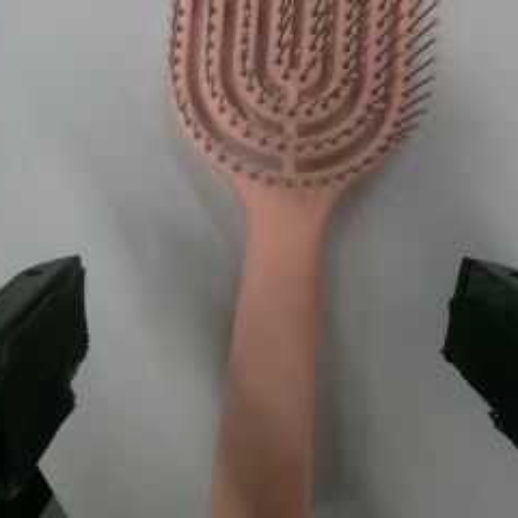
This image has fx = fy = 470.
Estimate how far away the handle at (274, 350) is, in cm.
13.1
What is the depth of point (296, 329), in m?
0.13
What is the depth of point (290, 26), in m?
0.13
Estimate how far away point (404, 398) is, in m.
0.15
